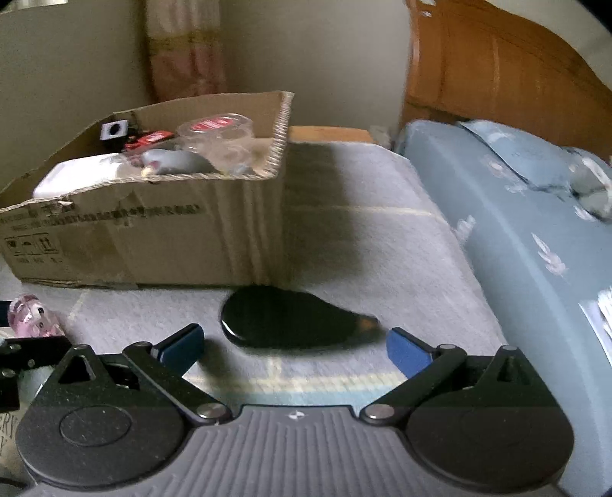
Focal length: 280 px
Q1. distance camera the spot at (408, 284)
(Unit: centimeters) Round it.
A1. Somewhere near 18 cm.

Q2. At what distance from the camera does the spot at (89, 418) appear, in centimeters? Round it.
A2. 4 cm or so.

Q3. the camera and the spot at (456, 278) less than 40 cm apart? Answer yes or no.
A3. Yes.

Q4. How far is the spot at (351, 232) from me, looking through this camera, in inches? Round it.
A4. I'd estimate 9 in.

